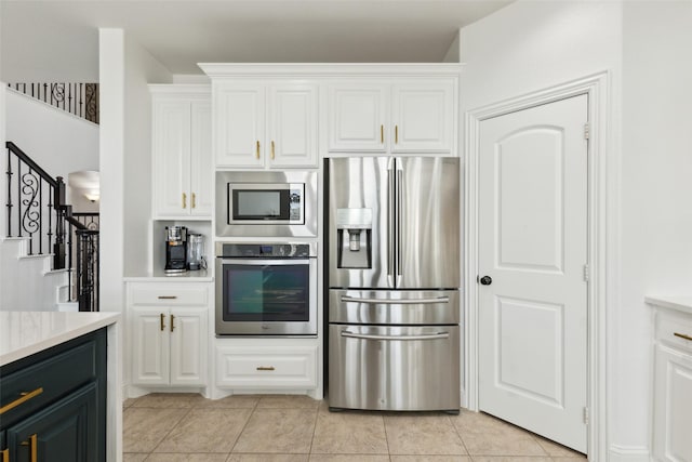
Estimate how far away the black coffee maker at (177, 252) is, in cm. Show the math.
Endpoints: (177, 225), (175, 273)
Real span ≈ 40.7 cm
Span in the image = √((177 − 175)² + (273 − 225)²) = 48 px
Focal length ≈ 400 px
Depth = focal length × real span ÷ span in the image = 400 × 40.7 ÷ 48 = 339.2 cm
